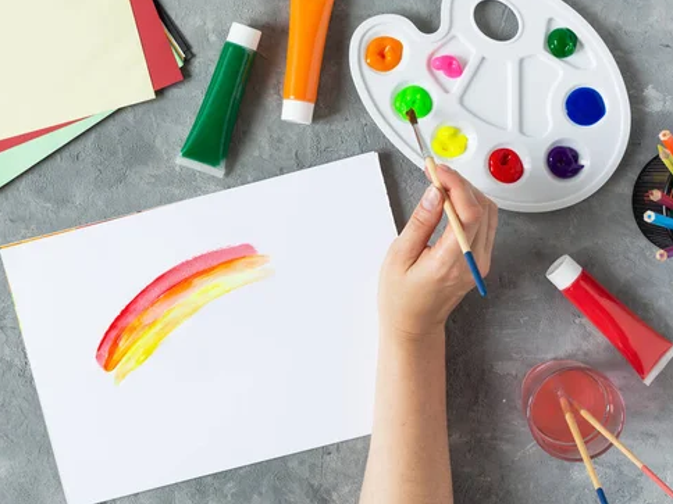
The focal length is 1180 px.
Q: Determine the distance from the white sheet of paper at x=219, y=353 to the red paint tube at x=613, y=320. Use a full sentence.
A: The distance of the white sheet of paper at x=219, y=353 from the red paint tube at x=613, y=320 is about 30.5 cm.
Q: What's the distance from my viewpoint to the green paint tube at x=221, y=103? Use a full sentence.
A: The green paint tube at x=221, y=103 appears at a camera distance of 91.4 cm.
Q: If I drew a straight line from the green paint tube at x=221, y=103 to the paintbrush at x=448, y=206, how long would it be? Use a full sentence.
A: The direct distance between the green paint tube at x=221, y=103 and the paintbrush at x=448, y=206 works out to 20.7 cm.
